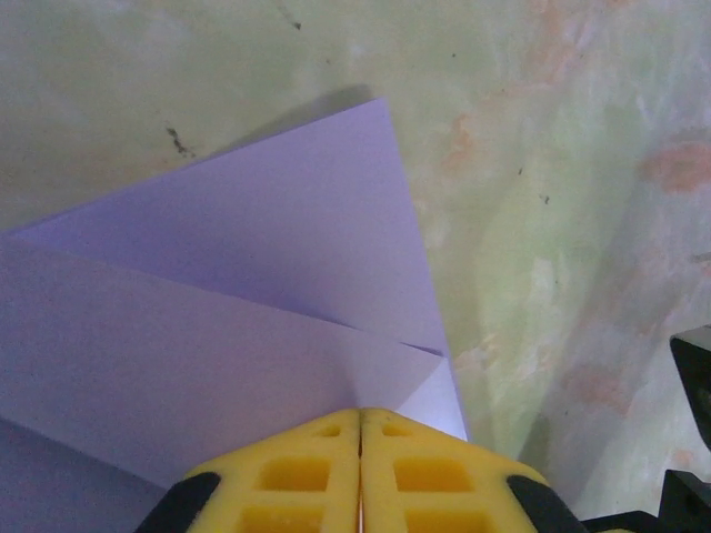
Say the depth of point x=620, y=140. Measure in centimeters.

around 15.8 cm

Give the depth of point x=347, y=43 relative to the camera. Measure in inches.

around 3.3 in

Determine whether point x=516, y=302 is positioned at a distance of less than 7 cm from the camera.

no

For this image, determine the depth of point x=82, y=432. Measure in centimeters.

around 6.2 cm

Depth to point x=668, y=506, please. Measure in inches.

around 6.2 in

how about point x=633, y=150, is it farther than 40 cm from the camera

no

